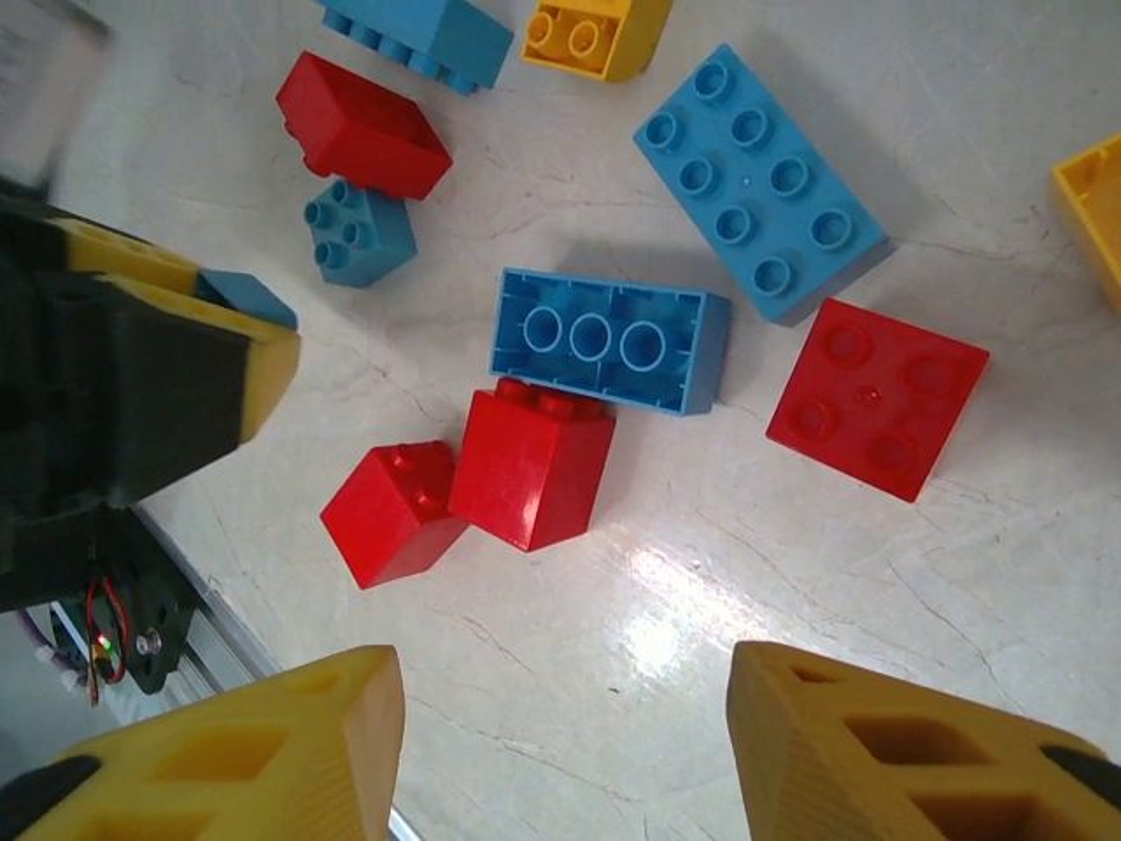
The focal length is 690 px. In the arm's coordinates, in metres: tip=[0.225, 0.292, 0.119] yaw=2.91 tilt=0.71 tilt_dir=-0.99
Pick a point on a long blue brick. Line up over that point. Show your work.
Long blue brick: pixel (773, 209)
Spot straight below the gripper: (776, 551)
Error right in the picture ≈ 0.006 m
Error up in the picture ≈ 0.086 m
Picture right, in the arm's axes = (cos(yaw), sin(yaw)) = (cos(2.91), sin(2.91)) = (-0.973, 0.230)
Picture up, in the arm's axes = (-sin(yaw), cos(yaw)) = (-0.230, -0.973)
Move = error right · picture right + error up · picture up = 0.006 · (-0.973, 0.230) + 0.086 · (-0.230, -0.973) = (-0.026, -0.082) m
New position = tip + move = (0.225, 0.292) + (-0.026, -0.082) = (0.199, 0.210) m
Distance to move = √((-0.026)² + (-0.082)²) = 0.086 m
Lined up before the move (within 0.02 m)? 0.086 ≥ 0.02, so no
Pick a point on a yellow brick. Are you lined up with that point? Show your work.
Yellow brick: pixel (1088, 183)
Spot straight below the gripper: (776, 551)
Error right in the picture ≈ 0.066 m
Error up in the picture ≈ 0.079 m
Picture right, in the arm's axes = (cos(yaw), sin(yaw)) = (cos(2.91), sin(2.91)) = (-0.973, 0.230)
Picture up, in the arm's axes = (-sin(yaw), cos(yaw)) = (-0.230, -0.973)
Move = error right · picture right + error up · picture up = 0.066 · (-0.973, 0.230) + 0.079 · (-0.230, -0.973) = (-0.082, -0.062) m
New position = tip + move = (0.225, 0.292) + (-0.082, -0.062) = (0.143, 0.230) m
Distance to move = √((-0.082)² + (-0.062)²) = 0.103 m
Lined up (within 0.02 m)? 0.103 ≥ 0.02, so no
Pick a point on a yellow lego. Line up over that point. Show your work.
Yellow lego: pixel (598, 39)
Spot straight below the gripper: (776, 551)
Error right in the picture ≈ -0.038 m
Error up in the picture ≈ 0.138 m
Picture right, in the arm's axes = (cos(yaw), sin(yaw)) = (cos(2.91), sin(2.91)) = (-0.973, 0.230)
Picture up, in the arm's axes = (-sin(yaw), cos(yaw)) = (-0.230, -0.973)
Move = error right · picture right + error up · picture up = -0.038 · (-0.973, 0.230) + 0.138 · (-0.230, -0.973) = (0.005, -0.143) m
New position = tip + move = (0.225, 0.292) + (0.005, -0.143) = (0.230, 0.149) m
Distance to move = √(0.005² + (-0.143)²) = 0.143 m
Lined up before the move (within 0.02 m)? 0.143 ≥ 0.02, so no
